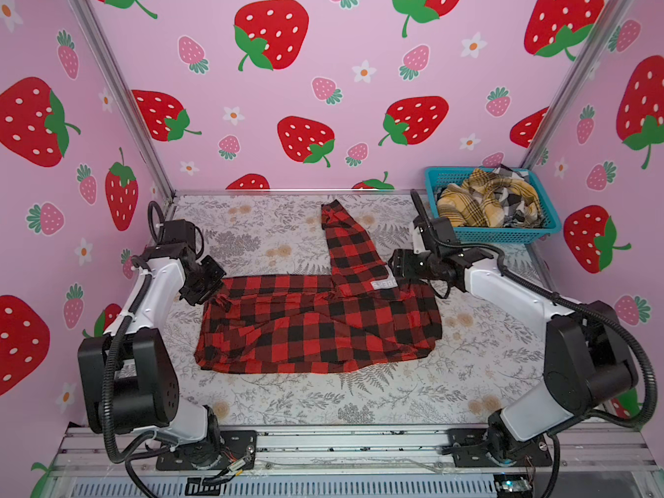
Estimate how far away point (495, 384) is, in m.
0.84
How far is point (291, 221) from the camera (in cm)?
115.8
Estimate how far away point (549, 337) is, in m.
0.47
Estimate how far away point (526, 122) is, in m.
1.08
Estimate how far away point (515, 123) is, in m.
1.08
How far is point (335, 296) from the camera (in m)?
0.97
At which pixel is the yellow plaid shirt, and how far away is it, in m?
(484, 200), 1.077 m
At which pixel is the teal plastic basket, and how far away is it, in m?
(496, 204), 1.069 m
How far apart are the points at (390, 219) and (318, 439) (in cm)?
66.1
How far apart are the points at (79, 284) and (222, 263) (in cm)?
35.6
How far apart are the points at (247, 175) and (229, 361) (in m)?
0.63
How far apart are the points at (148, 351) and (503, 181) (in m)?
1.05
